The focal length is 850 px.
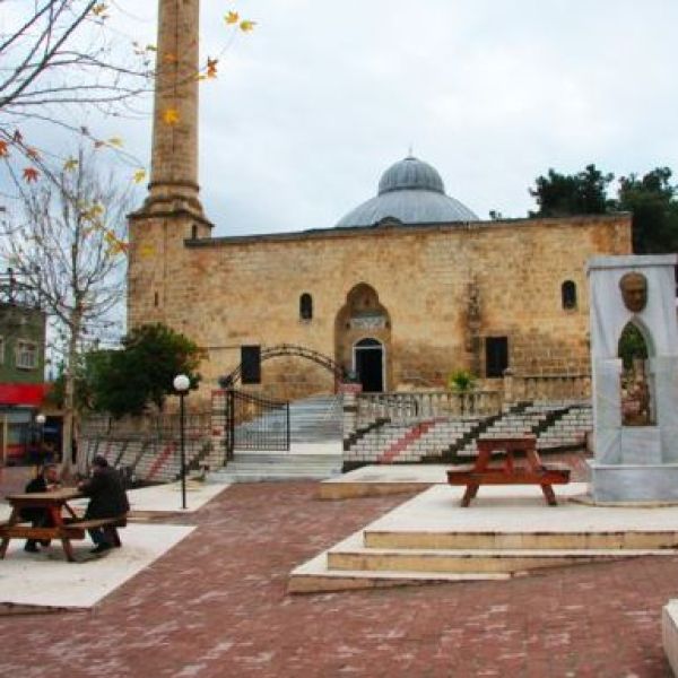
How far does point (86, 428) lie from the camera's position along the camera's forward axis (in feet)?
75.5

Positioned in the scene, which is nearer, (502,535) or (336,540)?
(502,535)

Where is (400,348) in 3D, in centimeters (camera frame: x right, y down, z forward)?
(186, 29, 2556)

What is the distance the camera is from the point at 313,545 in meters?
8.92

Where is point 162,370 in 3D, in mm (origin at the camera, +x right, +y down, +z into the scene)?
(-4393, 772, 21047)

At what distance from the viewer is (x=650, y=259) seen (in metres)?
8.76

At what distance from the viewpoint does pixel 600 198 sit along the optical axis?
113 feet

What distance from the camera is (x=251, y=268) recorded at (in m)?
26.9

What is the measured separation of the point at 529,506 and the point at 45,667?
16.7 feet

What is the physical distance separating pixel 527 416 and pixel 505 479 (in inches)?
316

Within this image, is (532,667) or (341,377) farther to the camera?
(341,377)

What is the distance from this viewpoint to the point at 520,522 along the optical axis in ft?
24.5

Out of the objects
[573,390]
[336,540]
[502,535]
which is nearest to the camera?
[502,535]

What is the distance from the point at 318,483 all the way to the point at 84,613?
26.8 ft

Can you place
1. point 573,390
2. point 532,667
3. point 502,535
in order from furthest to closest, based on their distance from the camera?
point 573,390
point 502,535
point 532,667

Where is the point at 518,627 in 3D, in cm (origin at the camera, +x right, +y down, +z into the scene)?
(108, 174, 509)

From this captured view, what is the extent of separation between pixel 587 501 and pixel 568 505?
234 millimetres

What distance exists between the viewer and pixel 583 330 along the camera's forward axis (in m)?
24.3

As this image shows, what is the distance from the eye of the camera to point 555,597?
5.64 metres

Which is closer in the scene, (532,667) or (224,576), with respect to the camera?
(532,667)

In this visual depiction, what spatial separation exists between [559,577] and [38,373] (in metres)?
34.4

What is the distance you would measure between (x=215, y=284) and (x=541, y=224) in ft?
33.6

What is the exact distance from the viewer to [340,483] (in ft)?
41.1
